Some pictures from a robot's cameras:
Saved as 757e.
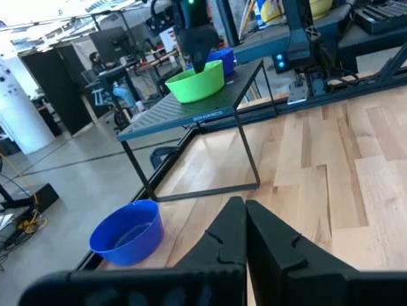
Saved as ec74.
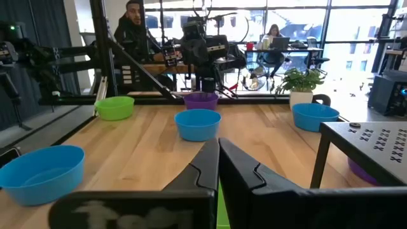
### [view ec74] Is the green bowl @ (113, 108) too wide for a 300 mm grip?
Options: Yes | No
No

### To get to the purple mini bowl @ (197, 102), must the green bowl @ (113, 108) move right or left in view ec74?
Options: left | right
right

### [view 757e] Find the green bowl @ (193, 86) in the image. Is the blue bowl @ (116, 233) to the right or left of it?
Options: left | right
left

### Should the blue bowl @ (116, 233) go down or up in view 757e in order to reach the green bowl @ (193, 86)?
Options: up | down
up

